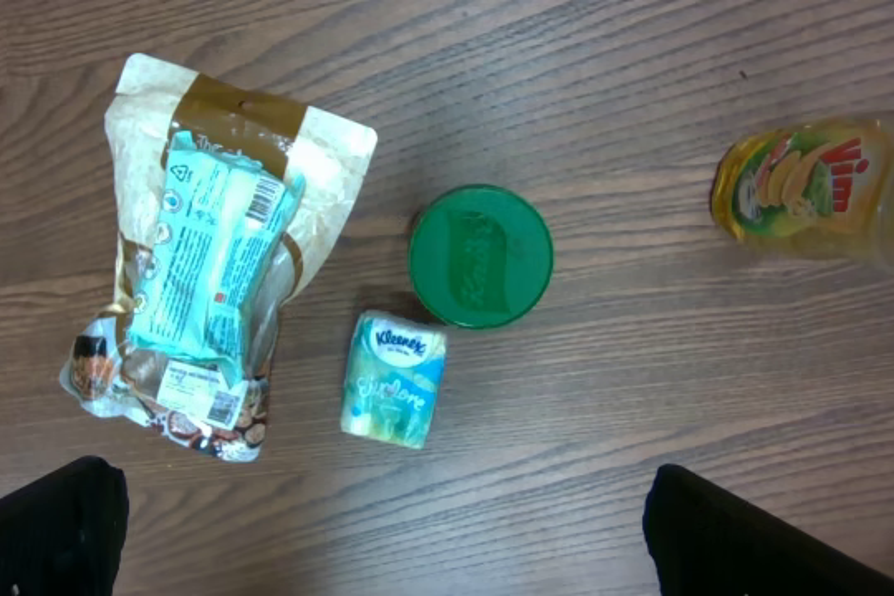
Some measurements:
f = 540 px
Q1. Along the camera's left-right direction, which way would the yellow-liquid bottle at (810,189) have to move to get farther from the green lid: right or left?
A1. Right

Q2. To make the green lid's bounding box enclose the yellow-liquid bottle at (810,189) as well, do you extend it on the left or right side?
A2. Right

